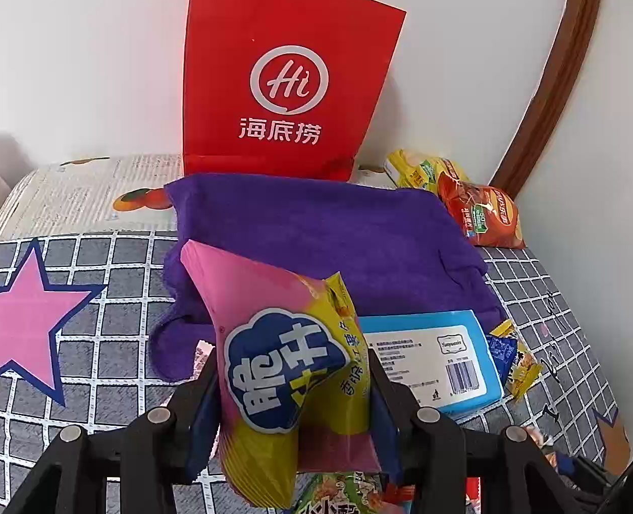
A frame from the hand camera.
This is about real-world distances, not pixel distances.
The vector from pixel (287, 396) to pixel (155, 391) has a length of 16.9 centimeters.
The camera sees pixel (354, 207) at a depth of 39.5 centimeters.
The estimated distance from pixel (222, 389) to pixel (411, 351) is 16.2 centimeters.
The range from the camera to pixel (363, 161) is 54.7 centimeters.
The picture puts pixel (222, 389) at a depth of 8.5 centimeters.
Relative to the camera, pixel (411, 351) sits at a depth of 21.1 centimeters.
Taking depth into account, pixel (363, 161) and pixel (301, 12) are 33.1 centimeters apart.
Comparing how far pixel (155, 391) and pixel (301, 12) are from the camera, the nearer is pixel (155, 391).
